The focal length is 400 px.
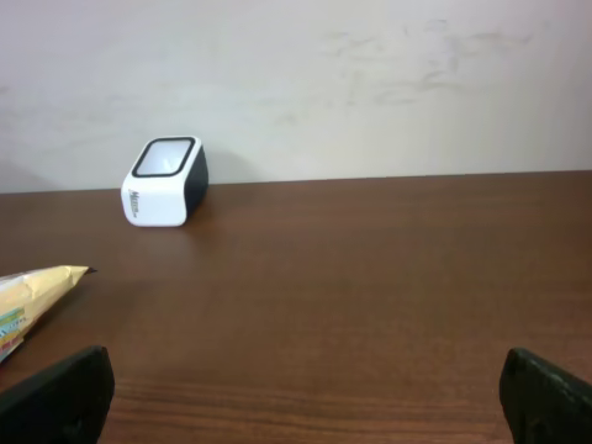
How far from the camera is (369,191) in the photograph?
582 millimetres

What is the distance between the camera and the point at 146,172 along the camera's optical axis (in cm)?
54.0

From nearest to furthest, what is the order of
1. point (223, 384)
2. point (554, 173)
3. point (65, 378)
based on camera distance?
point (65, 378)
point (223, 384)
point (554, 173)

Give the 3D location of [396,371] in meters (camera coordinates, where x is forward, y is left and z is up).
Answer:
(0.300, -0.076, -0.113)

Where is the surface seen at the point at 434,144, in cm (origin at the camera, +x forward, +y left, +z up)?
(58.7, -20.6, 11.4)

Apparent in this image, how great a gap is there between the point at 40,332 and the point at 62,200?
1.141 ft

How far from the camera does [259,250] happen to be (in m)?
0.468

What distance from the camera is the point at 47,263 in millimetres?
488

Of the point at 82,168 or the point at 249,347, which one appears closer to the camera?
the point at 249,347

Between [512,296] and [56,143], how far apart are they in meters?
0.693

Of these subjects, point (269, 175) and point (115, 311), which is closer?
point (115, 311)

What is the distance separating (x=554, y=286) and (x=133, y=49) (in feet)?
1.968

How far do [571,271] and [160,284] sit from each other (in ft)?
1.362

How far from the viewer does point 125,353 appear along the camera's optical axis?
0.344 meters

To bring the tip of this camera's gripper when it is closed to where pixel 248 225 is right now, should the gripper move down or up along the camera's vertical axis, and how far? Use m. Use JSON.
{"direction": "up", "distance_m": 0.030}

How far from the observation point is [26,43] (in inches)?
23.10

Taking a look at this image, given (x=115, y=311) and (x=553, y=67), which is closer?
(x=115, y=311)

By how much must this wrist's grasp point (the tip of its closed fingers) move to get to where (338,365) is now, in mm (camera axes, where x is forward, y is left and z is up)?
(216, -31, -77)

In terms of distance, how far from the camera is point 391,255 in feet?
1.427

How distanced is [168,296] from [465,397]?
0.285 meters

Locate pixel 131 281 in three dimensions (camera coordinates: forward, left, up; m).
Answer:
(0.439, 0.179, -0.065)

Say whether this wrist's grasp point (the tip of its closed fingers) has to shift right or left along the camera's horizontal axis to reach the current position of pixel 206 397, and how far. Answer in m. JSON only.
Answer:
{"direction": "left", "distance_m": 0.068}

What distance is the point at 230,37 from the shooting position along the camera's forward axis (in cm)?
54.7

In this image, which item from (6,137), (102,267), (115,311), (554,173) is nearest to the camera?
(115,311)

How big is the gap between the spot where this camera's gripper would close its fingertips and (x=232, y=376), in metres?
0.238

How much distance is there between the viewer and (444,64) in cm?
53.0

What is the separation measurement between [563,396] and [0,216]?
75.3cm
